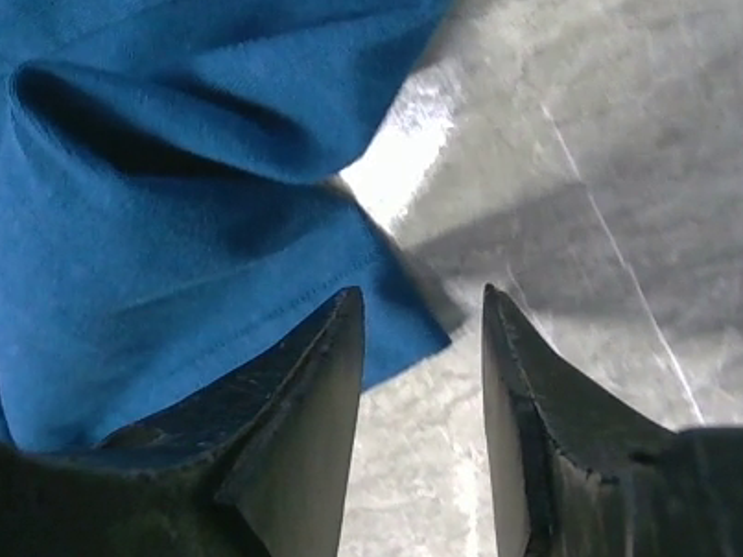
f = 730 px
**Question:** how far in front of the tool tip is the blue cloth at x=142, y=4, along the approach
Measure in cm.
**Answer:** That'd be 4.0 centimetres.

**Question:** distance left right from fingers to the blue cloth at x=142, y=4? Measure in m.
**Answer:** Close to 0.054 metres to the left.

